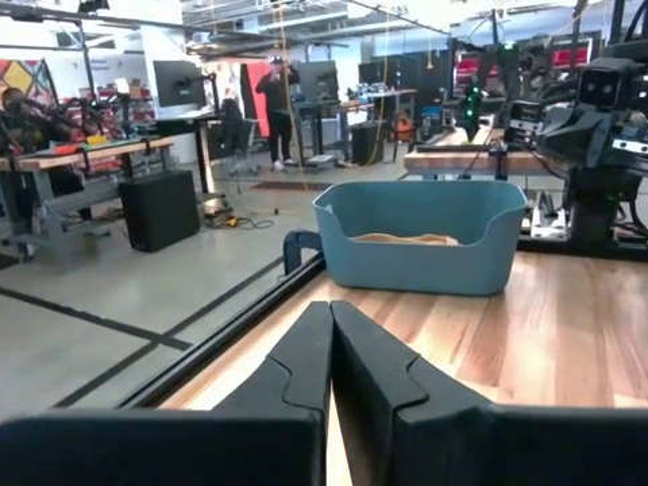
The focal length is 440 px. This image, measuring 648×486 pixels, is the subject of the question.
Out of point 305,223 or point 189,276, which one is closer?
point 189,276

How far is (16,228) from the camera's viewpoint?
137.06 inches

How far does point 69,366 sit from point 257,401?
237.5 cm

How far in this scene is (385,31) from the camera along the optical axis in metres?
5.30

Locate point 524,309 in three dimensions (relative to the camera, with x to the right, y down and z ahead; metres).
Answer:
(0.239, 0.080, 0.540)

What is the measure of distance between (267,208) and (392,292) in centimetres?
410.9

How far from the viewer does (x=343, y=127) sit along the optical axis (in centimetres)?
549.2

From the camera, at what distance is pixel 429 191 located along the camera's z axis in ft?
2.31

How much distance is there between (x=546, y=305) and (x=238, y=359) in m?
0.37

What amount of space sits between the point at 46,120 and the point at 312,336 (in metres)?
4.17

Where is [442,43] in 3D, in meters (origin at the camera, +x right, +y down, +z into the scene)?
(1.361, -2.312, 5.178)

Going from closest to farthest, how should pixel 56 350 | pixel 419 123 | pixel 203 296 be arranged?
pixel 56 350, pixel 203 296, pixel 419 123

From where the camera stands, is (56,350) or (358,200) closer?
(358,200)

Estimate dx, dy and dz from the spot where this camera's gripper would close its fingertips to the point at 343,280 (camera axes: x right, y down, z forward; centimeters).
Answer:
(2.4, 3.2, 51.0)

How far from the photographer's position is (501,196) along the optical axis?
0.65 meters

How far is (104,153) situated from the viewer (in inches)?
124.88

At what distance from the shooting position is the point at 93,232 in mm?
4008

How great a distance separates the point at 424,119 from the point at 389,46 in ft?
3.28

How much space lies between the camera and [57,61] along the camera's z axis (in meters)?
4.33

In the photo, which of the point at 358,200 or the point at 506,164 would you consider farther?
the point at 506,164

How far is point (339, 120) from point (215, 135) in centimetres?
157.0

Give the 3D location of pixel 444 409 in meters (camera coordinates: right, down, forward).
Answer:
(0.016, 0.022, 0.058)

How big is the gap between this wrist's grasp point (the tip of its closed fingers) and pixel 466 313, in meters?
0.47

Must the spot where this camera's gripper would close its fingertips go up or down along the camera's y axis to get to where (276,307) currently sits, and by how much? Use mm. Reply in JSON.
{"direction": "down", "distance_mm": 65}

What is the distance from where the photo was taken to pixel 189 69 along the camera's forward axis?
4163 millimetres

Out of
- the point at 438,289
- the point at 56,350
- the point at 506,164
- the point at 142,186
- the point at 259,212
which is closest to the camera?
the point at 438,289

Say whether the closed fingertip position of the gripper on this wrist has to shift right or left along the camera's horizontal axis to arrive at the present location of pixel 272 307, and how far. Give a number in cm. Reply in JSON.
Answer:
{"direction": "left", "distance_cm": 7.1}
